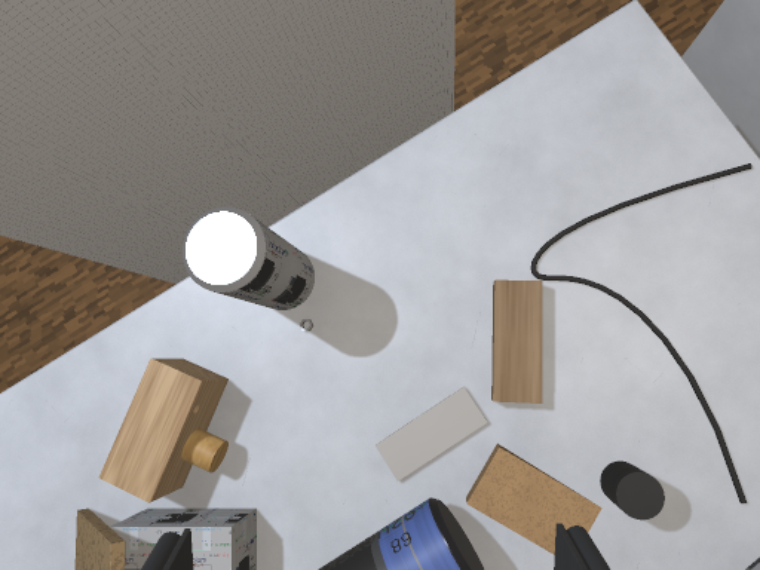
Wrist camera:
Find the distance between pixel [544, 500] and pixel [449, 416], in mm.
Approx. 91 mm.
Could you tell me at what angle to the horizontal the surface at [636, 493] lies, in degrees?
Approx. 0°.
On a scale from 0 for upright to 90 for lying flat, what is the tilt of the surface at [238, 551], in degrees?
Approx. 1°.
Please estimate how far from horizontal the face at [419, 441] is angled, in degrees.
Approx. 0°.
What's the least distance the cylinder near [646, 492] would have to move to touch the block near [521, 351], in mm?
Approx. 66 mm.
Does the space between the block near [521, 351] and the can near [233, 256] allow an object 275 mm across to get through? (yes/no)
No.
